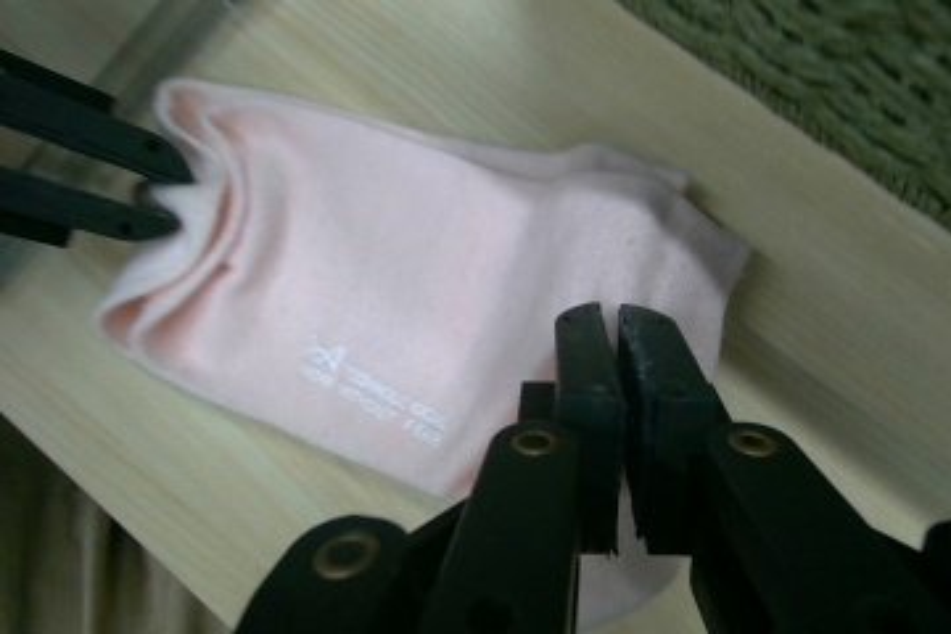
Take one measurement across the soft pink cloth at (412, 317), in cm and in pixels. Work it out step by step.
Physical size ≈ 8.4 cm
Edges: (372, 465), (461, 141)
Apparent size = √((461 − 372)² + (465 − 141)²) = 336 px
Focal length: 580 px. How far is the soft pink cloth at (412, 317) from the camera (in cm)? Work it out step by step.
Distance = focal length × physical size ÷ apparent size = 580 × 8.4 ÷ 336 = 14.5 cm
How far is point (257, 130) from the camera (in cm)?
15.1
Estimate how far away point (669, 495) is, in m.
0.075
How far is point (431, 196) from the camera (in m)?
0.142
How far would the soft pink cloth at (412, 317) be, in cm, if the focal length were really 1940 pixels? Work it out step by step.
Distance = focal length × physical size ÷ apparent size = 1940 × 8.4 ÷ 336 = 48.5 cm
